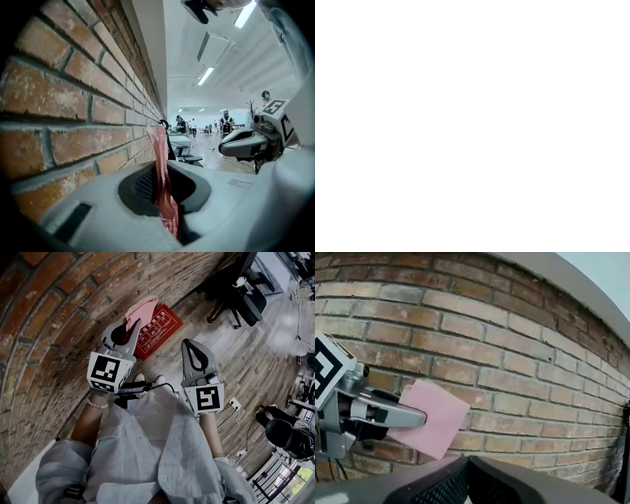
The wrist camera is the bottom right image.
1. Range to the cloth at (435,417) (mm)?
About 206 mm.
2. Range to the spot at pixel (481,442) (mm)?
About 357 mm.
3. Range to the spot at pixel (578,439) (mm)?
About 446 mm.
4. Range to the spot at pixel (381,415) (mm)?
About 152 mm.
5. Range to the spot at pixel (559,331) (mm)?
About 431 mm.
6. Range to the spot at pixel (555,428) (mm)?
About 416 mm.
